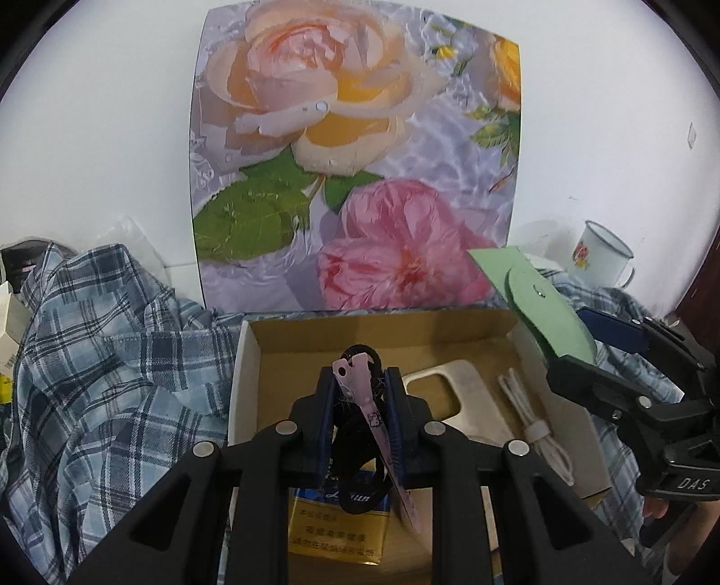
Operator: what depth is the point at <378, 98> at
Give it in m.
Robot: roughly 0.175 m
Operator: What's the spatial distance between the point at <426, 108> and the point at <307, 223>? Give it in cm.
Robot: roughly 14.2 cm
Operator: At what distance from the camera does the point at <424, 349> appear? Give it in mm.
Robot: roughly 223 mm
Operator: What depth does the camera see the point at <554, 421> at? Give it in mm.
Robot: roughly 177 mm
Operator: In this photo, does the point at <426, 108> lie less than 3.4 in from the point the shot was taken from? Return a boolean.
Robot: false
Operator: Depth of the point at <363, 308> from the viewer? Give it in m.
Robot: roughly 0.260 m
